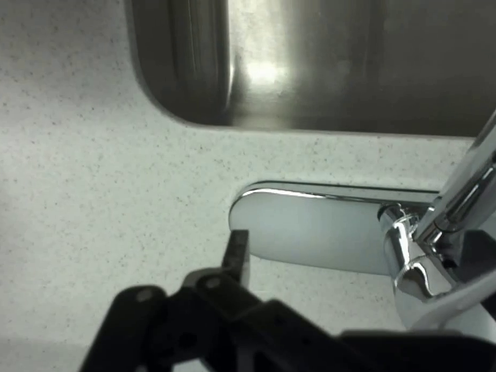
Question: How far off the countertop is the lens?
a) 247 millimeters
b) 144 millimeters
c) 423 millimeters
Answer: a

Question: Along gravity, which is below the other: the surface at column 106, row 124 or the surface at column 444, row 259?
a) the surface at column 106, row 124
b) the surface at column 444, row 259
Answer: a

